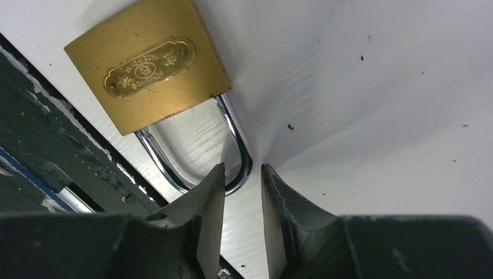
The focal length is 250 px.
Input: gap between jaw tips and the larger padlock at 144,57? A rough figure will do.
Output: roughly 8 centimetres
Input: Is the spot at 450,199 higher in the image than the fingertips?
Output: no
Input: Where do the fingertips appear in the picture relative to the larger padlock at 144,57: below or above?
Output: below
